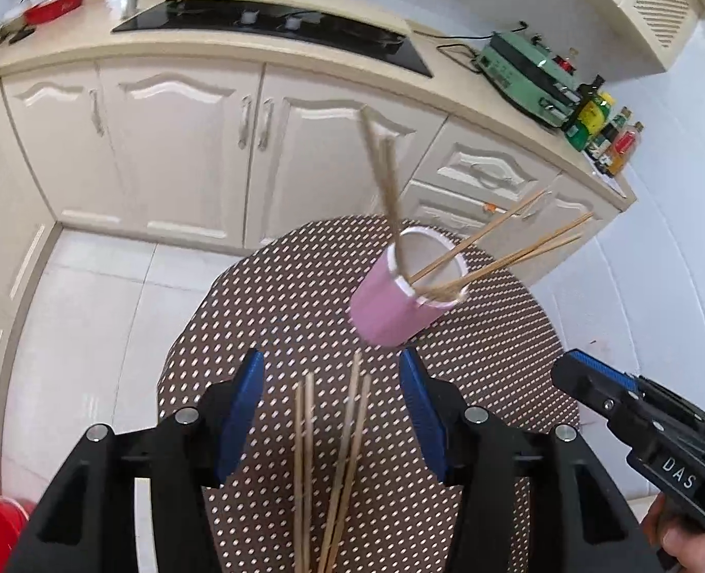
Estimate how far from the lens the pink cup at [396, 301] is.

Approx. 25.9 centimeters.

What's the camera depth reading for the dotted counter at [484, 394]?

Approx. 34.6 centimeters.

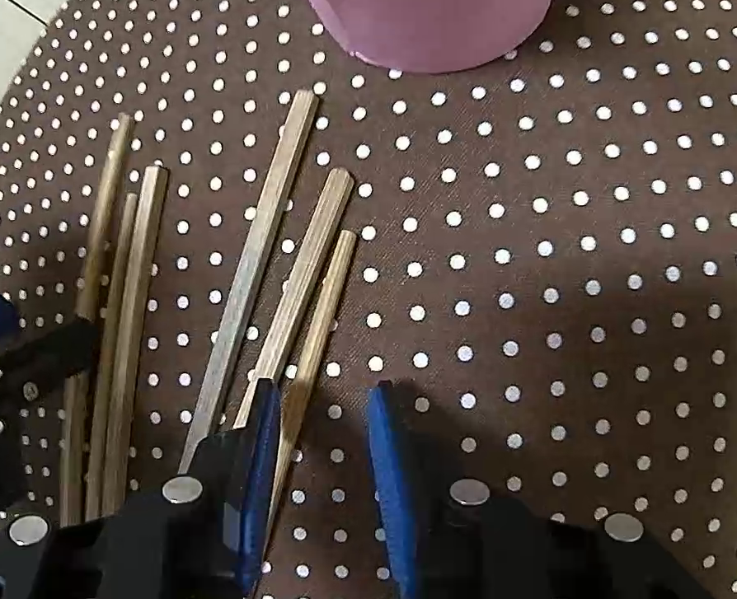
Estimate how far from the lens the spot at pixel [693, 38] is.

Approx. 11.7 centimeters.

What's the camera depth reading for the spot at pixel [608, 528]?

Approx. 7.4 centimeters.

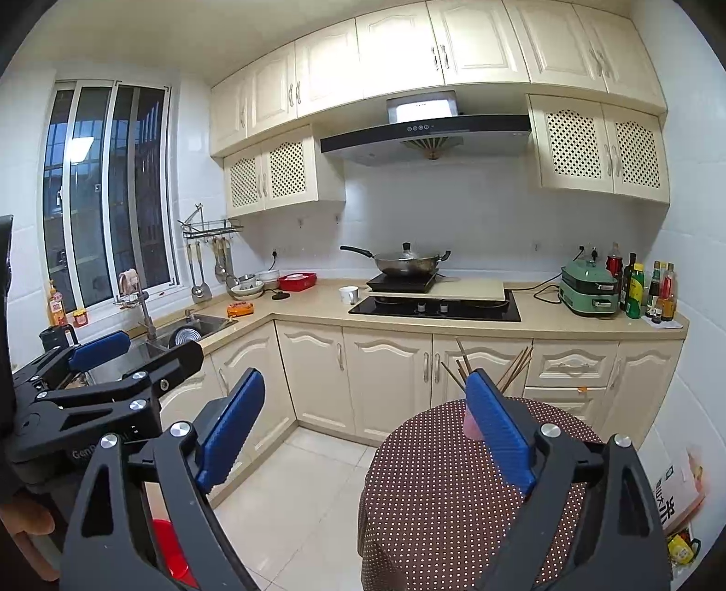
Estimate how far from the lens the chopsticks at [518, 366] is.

Approx. 53.1 centimeters.

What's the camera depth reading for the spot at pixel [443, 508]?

Approx. 40.2 centimeters.

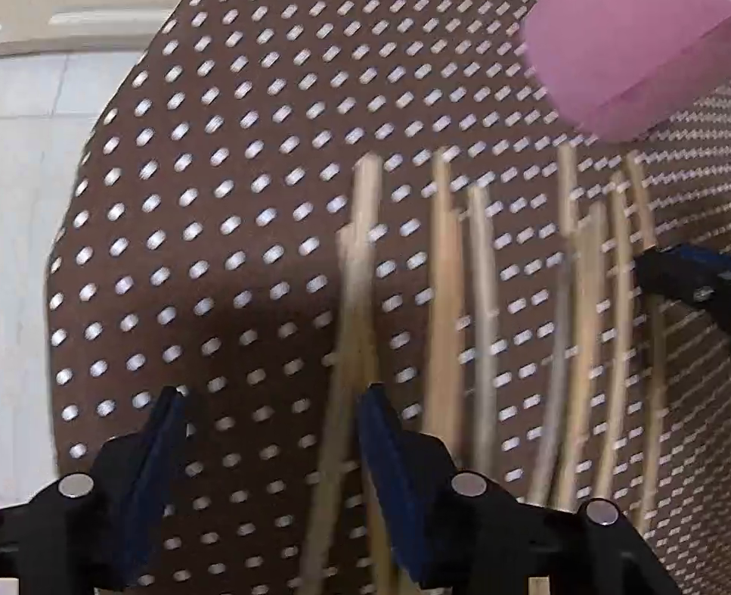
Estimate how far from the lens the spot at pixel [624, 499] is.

Approx. 15.7 centimeters.

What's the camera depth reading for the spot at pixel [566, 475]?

Approx. 14.7 centimeters.

